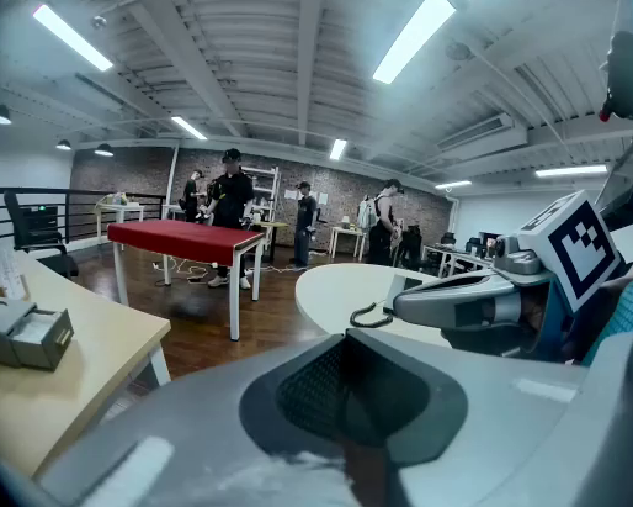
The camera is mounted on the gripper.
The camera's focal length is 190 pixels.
Q: between the spot at pixel <405, 98> and the spot at pixel <501, 225> which is further from camera
A: spot at pixel <501, 225>
Q: Camera-to-spot at pixel <498, 179> range in m? Roughly is fine. Just the number.
A: 3.0
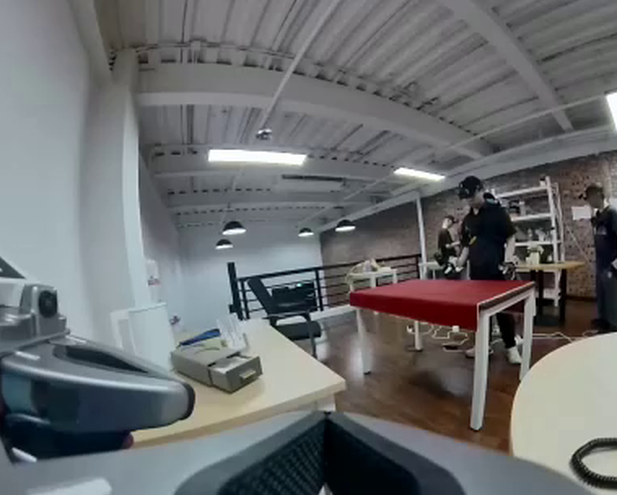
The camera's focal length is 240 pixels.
Q: between the spot at pixel <352, 367> and the spot at pixel <526, 370> which is further from camera
A: spot at pixel <352, 367>
Q: Camera-to-spot at pixel <401, 419> range in m? Roughly is fine. Just the number.
A: 1.2
